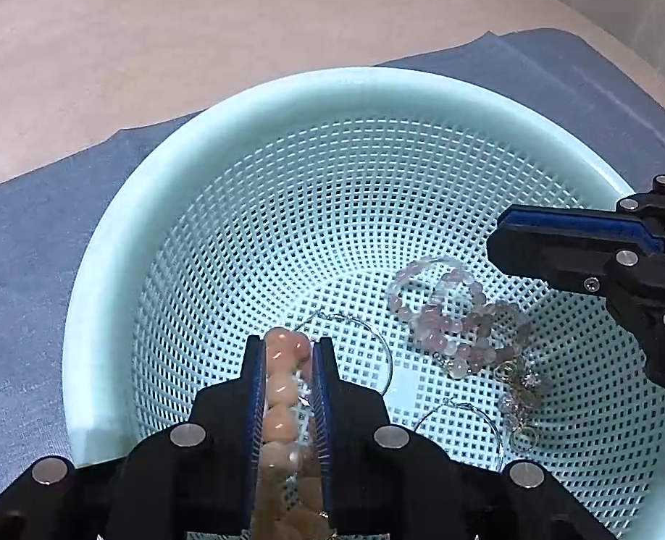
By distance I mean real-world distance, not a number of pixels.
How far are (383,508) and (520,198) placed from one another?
0.155 m

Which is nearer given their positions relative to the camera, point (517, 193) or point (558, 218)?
point (558, 218)

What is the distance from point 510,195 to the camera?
0.184 m

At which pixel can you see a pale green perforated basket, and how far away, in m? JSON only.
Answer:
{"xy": [142, 233], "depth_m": 0.109}

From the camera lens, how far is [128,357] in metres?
0.099

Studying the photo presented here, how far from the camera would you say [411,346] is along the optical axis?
0.600ft

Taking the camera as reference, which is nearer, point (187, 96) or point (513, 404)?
point (513, 404)

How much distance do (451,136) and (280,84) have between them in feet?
0.249

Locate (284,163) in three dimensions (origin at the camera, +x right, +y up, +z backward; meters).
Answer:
(-0.018, 0.040, -0.163)

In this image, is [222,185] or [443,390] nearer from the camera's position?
[222,185]

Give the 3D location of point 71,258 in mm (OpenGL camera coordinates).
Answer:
(-116, 4, -175)

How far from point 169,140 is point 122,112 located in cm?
14.3

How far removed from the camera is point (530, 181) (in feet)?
0.584

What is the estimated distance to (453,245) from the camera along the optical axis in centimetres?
20.0

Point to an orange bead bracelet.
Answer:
(283,421)

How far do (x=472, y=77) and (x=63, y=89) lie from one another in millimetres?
304

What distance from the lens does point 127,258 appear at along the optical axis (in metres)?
0.103

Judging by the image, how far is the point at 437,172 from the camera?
0.615 feet

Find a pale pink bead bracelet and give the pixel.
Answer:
[461,320]

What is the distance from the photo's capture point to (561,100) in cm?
32.8

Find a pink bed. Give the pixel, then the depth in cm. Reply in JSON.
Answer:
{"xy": [106, 23], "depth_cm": 29.2}
